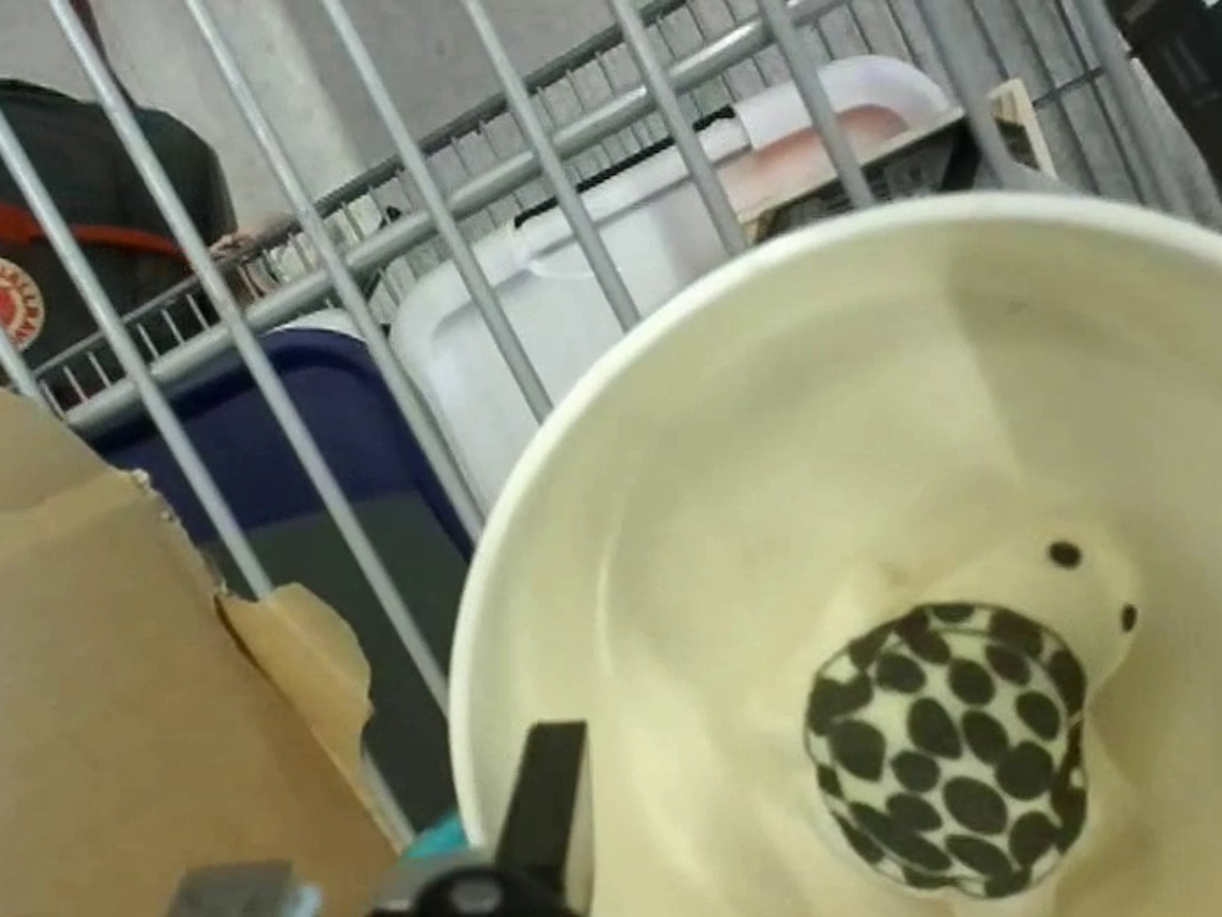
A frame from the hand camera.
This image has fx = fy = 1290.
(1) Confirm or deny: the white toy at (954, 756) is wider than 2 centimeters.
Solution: yes
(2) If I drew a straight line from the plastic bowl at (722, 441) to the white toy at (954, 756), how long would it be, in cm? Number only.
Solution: 6.3
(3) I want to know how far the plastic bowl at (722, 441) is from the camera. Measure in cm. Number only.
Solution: 18.1
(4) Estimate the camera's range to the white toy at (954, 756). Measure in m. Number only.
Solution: 0.203
